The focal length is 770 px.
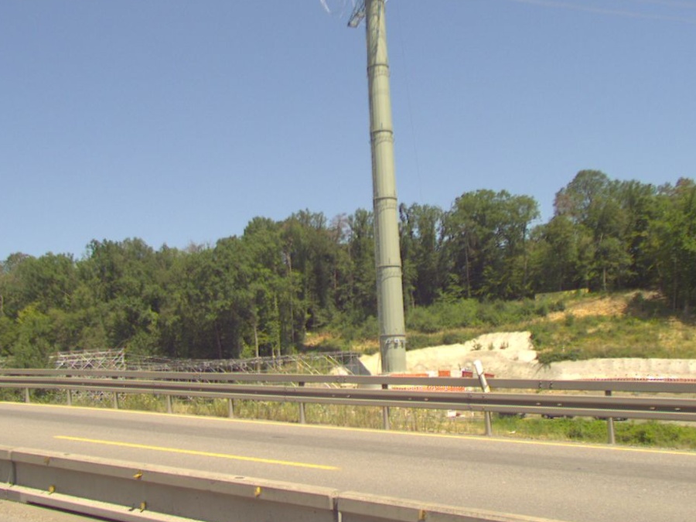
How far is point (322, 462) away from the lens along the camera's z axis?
993 cm

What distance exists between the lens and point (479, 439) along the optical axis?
12.2 metres

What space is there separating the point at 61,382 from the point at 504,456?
13.3 metres

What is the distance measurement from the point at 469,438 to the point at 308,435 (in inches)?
108

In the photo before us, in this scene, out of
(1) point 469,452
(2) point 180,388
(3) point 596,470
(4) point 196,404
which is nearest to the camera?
(3) point 596,470

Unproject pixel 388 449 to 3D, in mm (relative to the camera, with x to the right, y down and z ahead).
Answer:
(584, 2652, 11090)

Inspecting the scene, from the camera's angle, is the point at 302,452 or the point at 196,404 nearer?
the point at 302,452

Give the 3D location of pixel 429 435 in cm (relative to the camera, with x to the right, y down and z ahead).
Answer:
(134, 281, 1275)

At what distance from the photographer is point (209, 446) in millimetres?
11409

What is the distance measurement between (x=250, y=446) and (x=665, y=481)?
5.74 meters

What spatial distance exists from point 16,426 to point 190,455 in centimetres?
598

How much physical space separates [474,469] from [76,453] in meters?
5.62

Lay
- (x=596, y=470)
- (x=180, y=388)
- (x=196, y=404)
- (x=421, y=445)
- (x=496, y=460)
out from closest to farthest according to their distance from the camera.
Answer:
(x=596, y=470) < (x=496, y=460) < (x=421, y=445) < (x=180, y=388) < (x=196, y=404)

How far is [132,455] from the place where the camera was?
10501 millimetres

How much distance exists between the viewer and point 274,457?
10166 mm

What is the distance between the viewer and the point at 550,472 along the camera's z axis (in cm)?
907

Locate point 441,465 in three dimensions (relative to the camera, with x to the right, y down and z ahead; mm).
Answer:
(1164, 2477, 9615)

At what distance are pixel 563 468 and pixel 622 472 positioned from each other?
0.66 meters

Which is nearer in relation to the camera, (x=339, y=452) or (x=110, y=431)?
(x=339, y=452)

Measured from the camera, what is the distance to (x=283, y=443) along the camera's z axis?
11.9 metres

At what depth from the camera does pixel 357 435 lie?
1286 centimetres

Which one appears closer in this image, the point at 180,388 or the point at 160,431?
the point at 160,431

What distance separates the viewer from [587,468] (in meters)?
9.29
